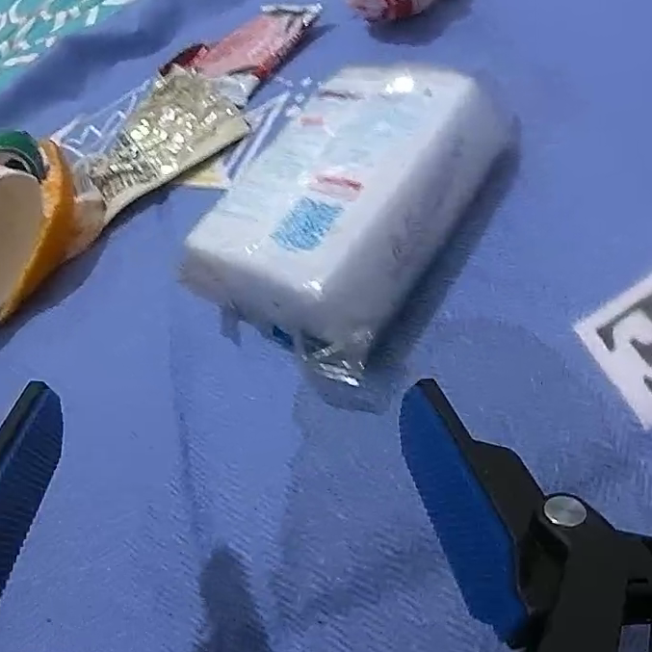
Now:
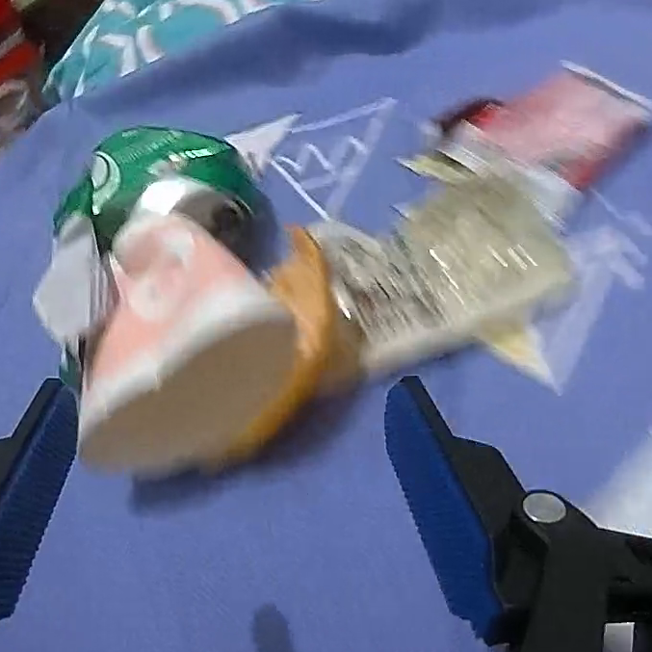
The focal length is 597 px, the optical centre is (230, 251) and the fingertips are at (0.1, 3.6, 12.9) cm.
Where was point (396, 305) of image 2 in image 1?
[123, 179]
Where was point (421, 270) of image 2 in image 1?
[138, 152]
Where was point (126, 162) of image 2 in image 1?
out of view
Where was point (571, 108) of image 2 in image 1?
[263, 35]
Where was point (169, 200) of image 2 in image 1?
out of view
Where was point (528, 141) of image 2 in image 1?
[226, 63]
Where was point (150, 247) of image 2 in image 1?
out of view
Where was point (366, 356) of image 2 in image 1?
[106, 217]
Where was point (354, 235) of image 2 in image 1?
[103, 156]
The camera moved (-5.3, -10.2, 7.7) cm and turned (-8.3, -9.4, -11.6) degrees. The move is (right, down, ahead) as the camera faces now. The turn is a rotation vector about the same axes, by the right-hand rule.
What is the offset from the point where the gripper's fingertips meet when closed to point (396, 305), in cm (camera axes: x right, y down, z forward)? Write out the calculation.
Same point in image 1: (123, 179)
Lens distortion: small
With the camera's turn undone = (123, 179) rotated by (8.3, 9.4, 11.6) degrees = (246, 80)
Shift in y = 80 - 305 = -225 px
Pixels from centre = 80 - 251 = -171 px
Depth = (focal length · move down - pixels from centre · move ahead) / shift = (597 · (-10.2) - (-171) · 7.7) / (-225) = (-6089.4 - (-1316.7)) / (-225) = -4772.7 / (-225) = 21.2 cm
Right of the camera ≈ 6.1 cm
Down from the camera ≈ 2.0 cm
From the fingertips = (right, down, depth) - fingertips = (6.1, 2.0, 21.2) - (0.1, 3.6, 12.9) = (6.0, -1.6, 8.3) cm
Between the fingers? no
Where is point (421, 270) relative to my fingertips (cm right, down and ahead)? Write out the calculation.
Same point in image 1: (138, 152)
Lens distortion: small
With the camera's turn undone = (138, 152) rotated by (8.3, 9.4, 11.6) degrees = (266, 55)
Shift in y = 55 - 270 = -215 px
Pixels from centre = 55 - 251 = -196 px
Depth = (focal length · move down - pixels from centre · move ahead) / shift = (597 · (-10.2) - (-196) · 7.7) / (-215) = (-6089.4 - (-1509.2)) / (-215) = -4580.2 / (-215) = 21.3 cm
Right of the camera ≈ 7.1 cm
Down from the camera ≈ 0.7 cm
From the fingertips = (right, down, depth) - fingertips = (7.1, 0.7, 21.3) - (0.1, 3.6, 12.9) = (7.0, -2.9, 8.4) cm
Between the fingers? no
